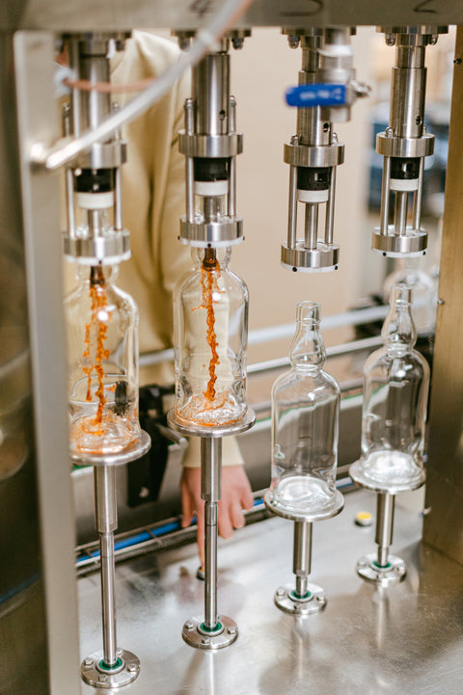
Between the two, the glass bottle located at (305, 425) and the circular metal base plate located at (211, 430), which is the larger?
glass bottle
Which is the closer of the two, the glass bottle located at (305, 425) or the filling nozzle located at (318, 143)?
filling nozzle
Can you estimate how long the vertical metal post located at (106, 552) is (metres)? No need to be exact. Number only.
0.2
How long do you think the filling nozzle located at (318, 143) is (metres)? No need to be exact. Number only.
0.3
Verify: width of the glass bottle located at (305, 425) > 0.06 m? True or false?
true
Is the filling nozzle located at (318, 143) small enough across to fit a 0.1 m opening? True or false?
true
